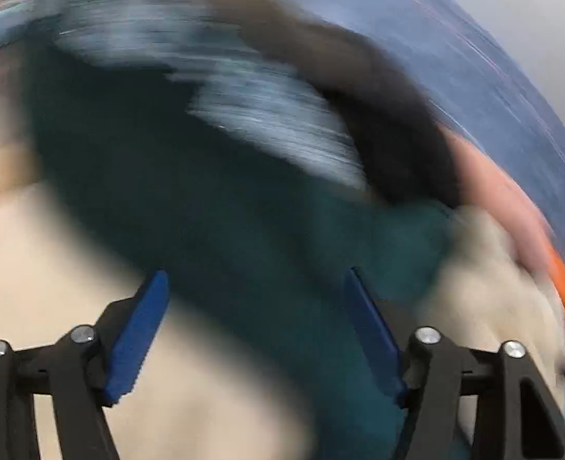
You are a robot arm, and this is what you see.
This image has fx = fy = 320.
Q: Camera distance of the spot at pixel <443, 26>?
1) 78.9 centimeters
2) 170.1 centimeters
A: 1) 78.9 centimeters
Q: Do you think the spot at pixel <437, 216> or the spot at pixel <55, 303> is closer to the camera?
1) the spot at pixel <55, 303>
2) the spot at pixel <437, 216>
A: 1) the spot at pixel <55, 303>
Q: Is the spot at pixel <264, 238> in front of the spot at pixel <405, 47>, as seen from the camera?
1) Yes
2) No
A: 1) Yes
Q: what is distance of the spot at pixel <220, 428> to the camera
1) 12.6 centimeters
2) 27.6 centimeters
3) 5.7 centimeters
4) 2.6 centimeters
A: 1) 12.6 centimeters
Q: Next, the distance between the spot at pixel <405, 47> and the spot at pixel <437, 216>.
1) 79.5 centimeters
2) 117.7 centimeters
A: 1) 79.5 centimeters
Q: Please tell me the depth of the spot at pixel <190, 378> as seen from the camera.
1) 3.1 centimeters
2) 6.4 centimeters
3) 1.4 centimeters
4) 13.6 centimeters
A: 4) 13.6 centimeters
